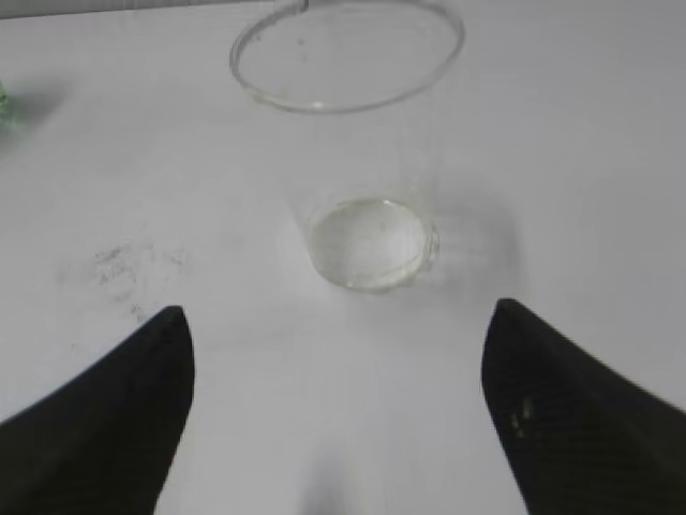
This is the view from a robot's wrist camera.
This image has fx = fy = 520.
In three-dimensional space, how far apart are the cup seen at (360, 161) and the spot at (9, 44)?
approximately 39.2 cm
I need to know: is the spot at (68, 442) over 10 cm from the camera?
no
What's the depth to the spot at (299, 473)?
approximately 16.7 cm
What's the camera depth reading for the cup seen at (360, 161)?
approximately 16.3 cm
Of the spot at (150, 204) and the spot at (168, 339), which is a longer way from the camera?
the spot at (150, 204)
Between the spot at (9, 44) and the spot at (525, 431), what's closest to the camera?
the spot at (525, 431)
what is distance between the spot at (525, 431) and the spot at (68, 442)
approximately 7.9 cm
